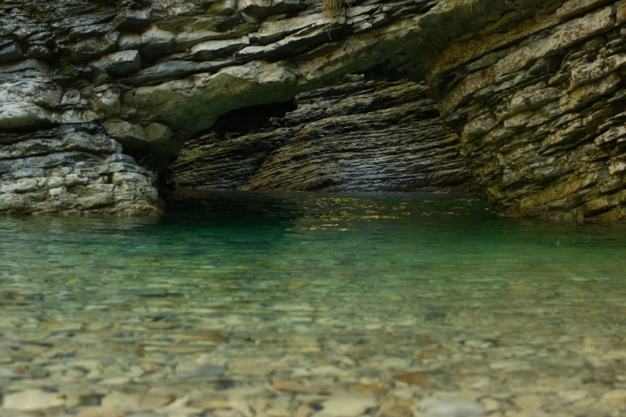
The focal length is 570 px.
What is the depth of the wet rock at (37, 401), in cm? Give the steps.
Edges: (2, 399), (65, 399)
Actual span ≈ 19.7 cm
Apparent span = 65 − 2 = 63 px
Distance from the camera = focal length × actual span ÷ apparent span = 570 × 19.7 ÷ 63 = 178.2 cm
